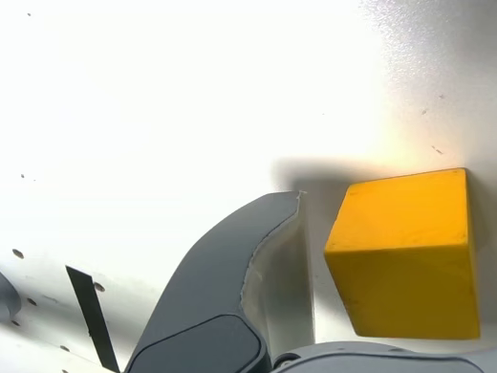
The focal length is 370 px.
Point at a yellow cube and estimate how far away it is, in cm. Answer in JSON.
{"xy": [400, 246], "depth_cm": 10.3}
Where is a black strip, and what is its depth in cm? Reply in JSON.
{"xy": [81, 281], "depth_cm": 25.6}
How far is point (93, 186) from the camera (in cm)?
18.9
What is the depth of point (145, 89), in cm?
14.3
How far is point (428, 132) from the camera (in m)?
0.120
